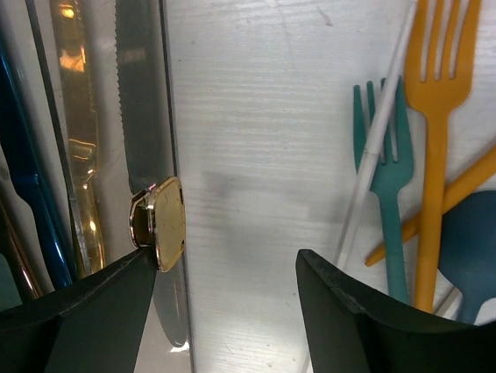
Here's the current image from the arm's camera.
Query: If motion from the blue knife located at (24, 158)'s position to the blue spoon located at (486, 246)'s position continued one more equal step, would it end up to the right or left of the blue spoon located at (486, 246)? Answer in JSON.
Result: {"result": "right"}
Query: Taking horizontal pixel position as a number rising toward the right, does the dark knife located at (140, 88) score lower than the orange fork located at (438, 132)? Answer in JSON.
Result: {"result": "yes"}
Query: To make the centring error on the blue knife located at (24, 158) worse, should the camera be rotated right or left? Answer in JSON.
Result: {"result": "right"}
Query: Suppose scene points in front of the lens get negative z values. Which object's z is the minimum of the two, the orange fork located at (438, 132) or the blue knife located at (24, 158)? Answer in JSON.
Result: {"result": "the blue knife"}
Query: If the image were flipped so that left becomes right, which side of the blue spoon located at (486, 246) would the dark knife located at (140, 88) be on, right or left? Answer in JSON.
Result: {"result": "right"}
